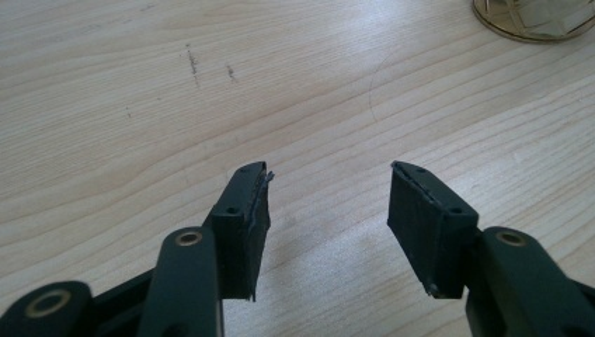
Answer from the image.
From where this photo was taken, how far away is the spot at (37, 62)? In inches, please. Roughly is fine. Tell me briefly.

Relative to the camera, the spot at (37, 62) sits at a depth of 8 inches.

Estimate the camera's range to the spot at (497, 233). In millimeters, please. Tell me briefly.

Seen from the camera, the spot at (497, 233) lies at a depth of 68 millimeters.

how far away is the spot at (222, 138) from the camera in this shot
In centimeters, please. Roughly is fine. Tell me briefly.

Along the camera's viewing axis, the spot at (222, 138) is 16 centimeters out.

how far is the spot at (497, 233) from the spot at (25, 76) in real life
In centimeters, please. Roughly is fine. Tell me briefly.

The spot at (25, 76) and the spot at (497, 233) sit about 26 centimeters from each other.

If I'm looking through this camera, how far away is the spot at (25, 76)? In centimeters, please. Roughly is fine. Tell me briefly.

Relative to the camera, the spot at (25, 76) sits at a depth of 19 centimeters.

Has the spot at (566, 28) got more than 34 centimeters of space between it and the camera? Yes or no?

no

